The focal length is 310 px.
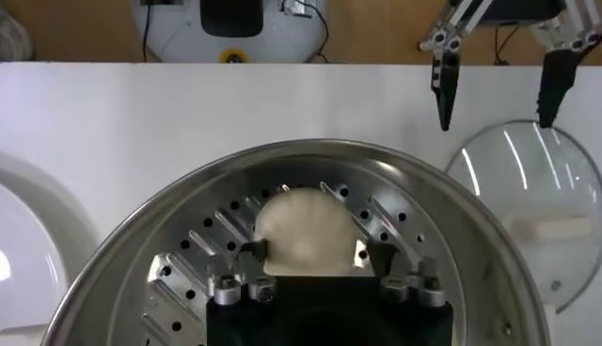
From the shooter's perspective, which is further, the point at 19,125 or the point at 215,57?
the point at 215,57

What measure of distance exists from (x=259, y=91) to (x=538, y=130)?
0.417m

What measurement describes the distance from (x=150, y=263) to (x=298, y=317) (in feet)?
0.454

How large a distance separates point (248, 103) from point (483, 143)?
336mm

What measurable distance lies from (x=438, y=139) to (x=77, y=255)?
0.476 meters

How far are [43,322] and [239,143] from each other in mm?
287

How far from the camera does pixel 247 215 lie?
0.236 m

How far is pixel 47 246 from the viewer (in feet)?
1.074

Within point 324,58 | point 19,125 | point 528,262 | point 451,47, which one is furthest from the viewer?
point 324,58

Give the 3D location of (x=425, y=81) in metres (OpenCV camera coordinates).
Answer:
(0.168, -0.133, 0.432)

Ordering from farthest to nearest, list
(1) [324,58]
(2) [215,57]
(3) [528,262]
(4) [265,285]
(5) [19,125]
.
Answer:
(1) [324,58], (2) [215,57], (3) [528,262], (5) [19,125], (4) [265,285]

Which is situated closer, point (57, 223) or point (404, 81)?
point (57, 223)

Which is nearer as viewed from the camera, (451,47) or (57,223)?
(451,47)

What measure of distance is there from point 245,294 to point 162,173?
0.271 meters

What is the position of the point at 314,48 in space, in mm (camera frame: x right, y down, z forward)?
(32, -399, 969)

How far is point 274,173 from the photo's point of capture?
0.240m

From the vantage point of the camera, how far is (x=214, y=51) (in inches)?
34.48

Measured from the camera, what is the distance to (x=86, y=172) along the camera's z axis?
13.94 inches

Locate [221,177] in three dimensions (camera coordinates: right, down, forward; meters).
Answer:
(-0.059, 0.000, 0.222)

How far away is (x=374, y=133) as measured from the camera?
0.418m

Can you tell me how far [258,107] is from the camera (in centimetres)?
39.0

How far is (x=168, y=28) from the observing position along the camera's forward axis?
2.825 feet

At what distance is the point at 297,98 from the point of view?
39.9 cm
